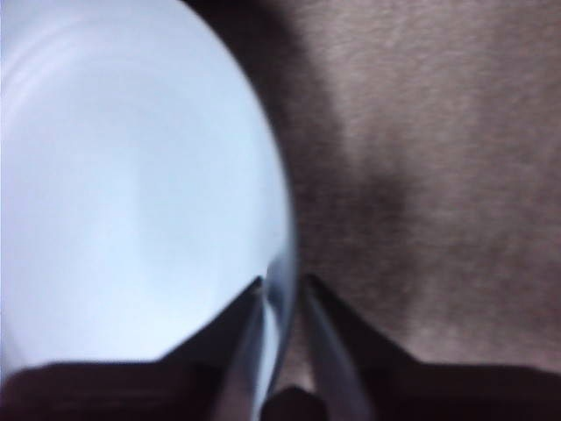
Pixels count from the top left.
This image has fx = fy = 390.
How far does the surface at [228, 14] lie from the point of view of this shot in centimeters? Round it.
15 cm
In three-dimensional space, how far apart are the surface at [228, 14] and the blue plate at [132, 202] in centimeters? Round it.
8 cm
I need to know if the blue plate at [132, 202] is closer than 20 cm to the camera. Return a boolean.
true
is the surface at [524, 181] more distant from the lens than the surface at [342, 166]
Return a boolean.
false
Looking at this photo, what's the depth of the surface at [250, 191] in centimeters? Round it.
14 cm
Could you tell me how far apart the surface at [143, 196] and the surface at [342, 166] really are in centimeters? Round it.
8 cm
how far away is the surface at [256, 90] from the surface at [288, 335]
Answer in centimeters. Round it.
9 cm
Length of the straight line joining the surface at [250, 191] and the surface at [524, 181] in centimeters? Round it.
9 cm
